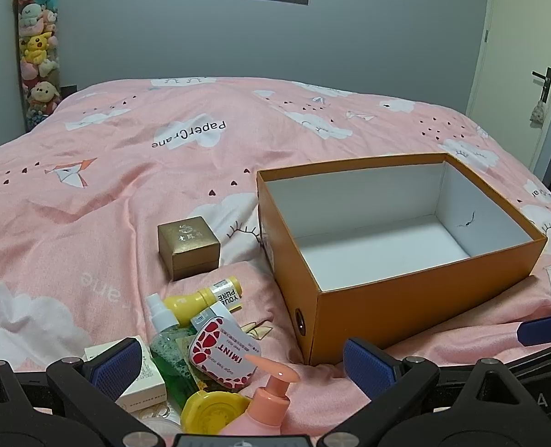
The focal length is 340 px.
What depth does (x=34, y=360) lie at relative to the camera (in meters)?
0.219

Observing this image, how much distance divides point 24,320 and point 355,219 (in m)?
0.437

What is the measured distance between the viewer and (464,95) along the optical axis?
2386mm

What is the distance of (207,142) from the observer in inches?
28.17

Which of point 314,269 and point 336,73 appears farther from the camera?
point 336,73

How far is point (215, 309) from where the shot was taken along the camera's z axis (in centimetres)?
30.2

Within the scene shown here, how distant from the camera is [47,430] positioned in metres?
0.048

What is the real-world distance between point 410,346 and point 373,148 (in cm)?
66.2

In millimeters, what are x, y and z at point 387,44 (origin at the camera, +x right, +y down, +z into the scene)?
(816, -1284, 2109)

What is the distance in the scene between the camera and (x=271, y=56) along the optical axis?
207.4 centimetres

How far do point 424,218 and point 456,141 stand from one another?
69.7 cm

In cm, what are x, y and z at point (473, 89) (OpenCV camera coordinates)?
(164.6, -114.1, 233.3)

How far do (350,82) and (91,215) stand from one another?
2.225 metres

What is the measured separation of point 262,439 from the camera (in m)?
0.057

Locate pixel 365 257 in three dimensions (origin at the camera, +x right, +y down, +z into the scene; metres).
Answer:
(0.123, 0.045, 0.454)

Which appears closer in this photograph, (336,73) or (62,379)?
(62,379)

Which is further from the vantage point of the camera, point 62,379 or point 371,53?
point 371,53

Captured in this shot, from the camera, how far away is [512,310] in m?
0.298

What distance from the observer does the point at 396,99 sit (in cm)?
132.3

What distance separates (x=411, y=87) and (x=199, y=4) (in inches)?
63.19

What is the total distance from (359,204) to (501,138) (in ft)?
7.736

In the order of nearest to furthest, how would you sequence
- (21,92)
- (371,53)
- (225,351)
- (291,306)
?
(225,351)
(291,306)
(21,92)
(371,53)

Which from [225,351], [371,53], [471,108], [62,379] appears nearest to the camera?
[62,379]
